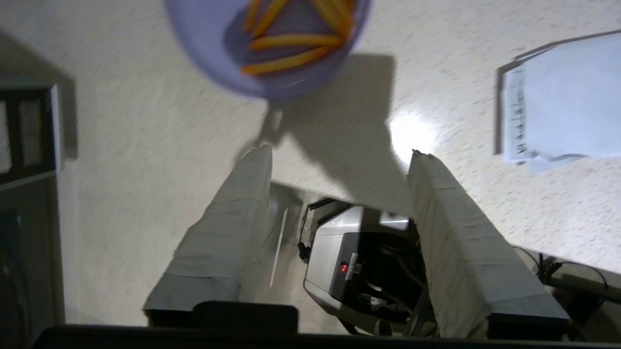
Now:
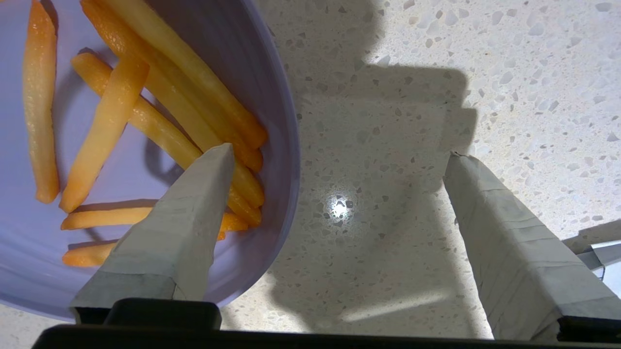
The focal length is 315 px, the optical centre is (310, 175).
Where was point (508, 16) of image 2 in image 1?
out of view
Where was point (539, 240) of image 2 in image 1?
on the gripper
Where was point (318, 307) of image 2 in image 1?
[365, 119]
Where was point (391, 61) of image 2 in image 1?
out of view
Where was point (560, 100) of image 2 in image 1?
out of view
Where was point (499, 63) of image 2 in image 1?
out of view
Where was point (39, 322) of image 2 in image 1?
[200, 129]
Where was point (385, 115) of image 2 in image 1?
out of view
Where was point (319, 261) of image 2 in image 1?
[368, 82]
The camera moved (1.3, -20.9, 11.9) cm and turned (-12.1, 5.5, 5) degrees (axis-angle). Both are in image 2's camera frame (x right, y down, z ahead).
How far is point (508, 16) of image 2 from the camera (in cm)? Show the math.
In image 1: out of view, so can't triangulate
Depth by eye ≈ 11.0 cm
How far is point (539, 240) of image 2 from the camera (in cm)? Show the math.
In image 1: it moves with the camera, so can't triangulate
Depth by eye ≈ 8.1 cm
